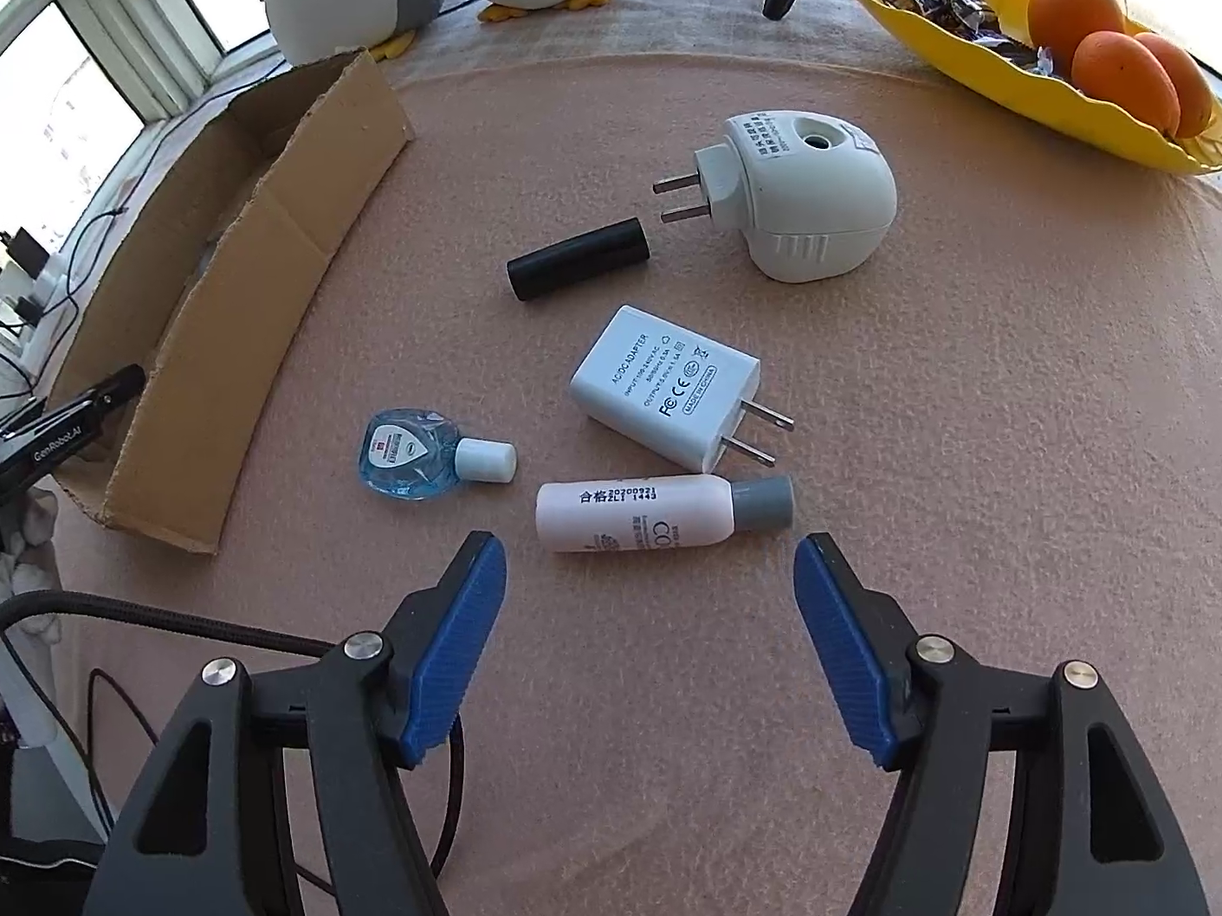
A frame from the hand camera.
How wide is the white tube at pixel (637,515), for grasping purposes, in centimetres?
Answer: 2.0
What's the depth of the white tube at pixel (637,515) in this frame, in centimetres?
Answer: 14.2
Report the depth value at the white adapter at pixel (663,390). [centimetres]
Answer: 15.2
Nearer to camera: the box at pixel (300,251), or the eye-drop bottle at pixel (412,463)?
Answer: eye-drop bottle
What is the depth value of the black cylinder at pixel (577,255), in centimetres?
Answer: 18.8
